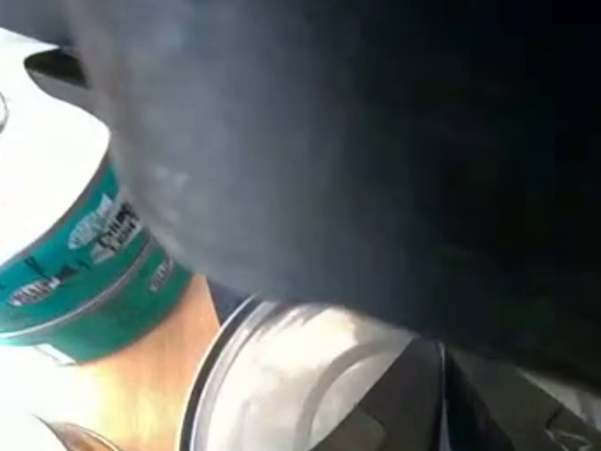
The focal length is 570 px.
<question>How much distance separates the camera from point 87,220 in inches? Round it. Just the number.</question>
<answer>7</answer>
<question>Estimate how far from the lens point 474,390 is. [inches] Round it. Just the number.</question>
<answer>3</answer>
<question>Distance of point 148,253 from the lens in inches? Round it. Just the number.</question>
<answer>8</answer>
